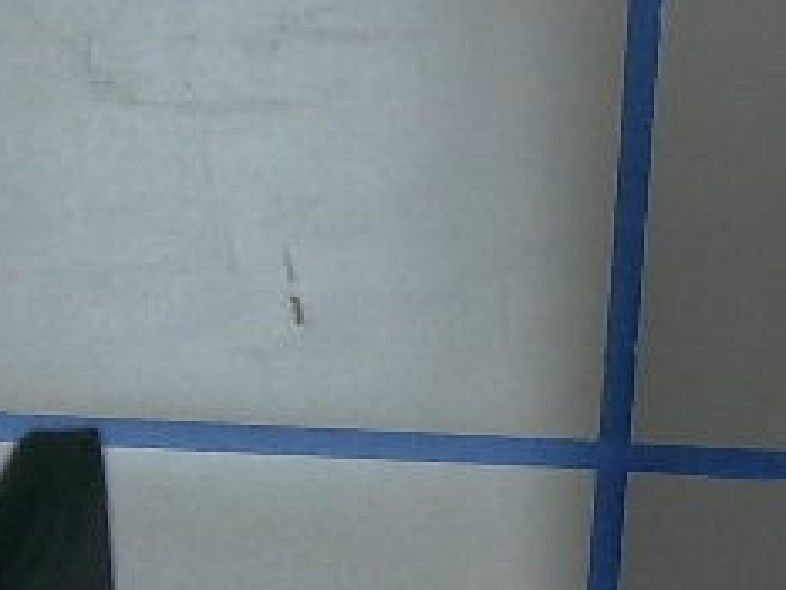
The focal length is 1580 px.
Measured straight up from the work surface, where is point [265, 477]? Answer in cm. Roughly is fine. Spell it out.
zero centimetres
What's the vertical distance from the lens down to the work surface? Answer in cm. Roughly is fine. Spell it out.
forty-six centimetres
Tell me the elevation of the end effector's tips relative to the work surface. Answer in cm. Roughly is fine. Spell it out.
thirty-two centimetres
